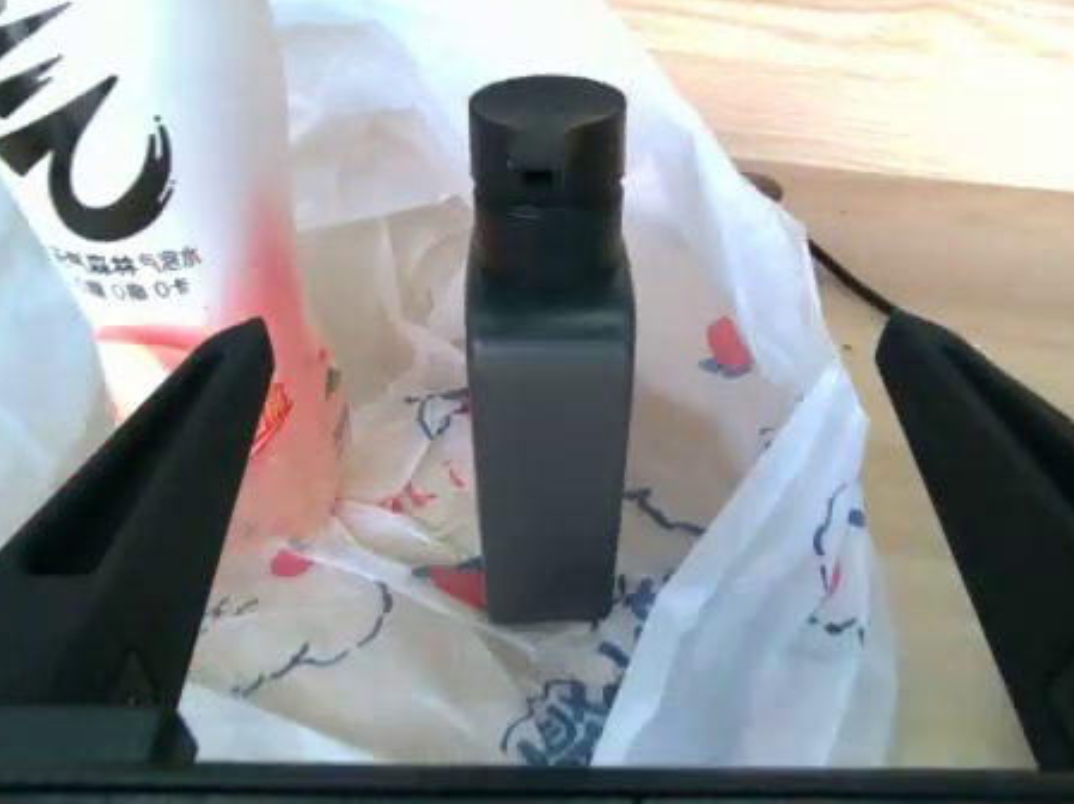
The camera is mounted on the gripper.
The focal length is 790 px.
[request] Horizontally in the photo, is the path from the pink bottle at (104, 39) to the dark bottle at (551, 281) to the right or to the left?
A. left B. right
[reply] B
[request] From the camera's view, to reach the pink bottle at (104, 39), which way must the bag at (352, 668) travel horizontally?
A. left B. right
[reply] A
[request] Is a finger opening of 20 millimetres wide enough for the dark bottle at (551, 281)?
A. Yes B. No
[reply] B
